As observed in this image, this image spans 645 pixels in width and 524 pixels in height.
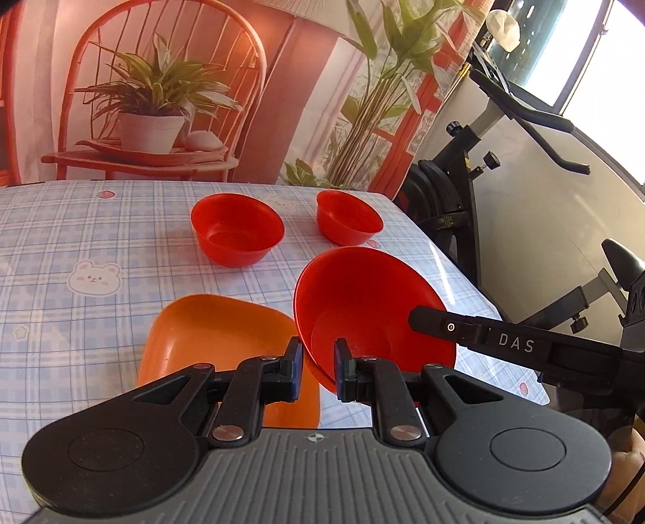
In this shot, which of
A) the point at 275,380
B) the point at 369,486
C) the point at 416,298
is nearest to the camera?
the point at 369,486

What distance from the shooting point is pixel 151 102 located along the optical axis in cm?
41.6

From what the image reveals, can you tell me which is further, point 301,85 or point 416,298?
point 301,85

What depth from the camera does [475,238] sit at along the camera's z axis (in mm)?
767

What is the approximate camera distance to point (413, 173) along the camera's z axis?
2.972 feet

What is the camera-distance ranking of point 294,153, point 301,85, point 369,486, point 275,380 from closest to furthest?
point 369,486, point 275,380, point 301,85, point 294,153

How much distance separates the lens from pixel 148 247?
1.011ft

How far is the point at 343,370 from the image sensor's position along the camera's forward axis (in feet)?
0.34

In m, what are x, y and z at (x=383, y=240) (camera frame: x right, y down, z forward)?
(0.114, -0.053, 0.520)

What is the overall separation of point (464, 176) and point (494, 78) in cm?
33.0

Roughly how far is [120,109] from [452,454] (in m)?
0.60

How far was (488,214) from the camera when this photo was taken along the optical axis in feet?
3.19

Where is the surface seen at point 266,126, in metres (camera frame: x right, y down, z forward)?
(-0.104, -0.298, 0.575)

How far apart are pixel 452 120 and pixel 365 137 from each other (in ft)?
1.91

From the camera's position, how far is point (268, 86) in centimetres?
50.0

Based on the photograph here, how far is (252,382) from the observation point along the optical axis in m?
0.08

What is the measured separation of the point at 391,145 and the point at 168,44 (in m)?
0.58

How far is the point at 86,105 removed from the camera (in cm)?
35.3

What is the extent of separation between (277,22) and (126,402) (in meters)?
0.58

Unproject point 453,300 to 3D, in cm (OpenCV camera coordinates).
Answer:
(22.6, 4.8, 47.1)

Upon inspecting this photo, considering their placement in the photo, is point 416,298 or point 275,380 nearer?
point 275,380

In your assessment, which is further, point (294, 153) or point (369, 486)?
point (294, 153)

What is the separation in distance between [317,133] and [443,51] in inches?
15.44
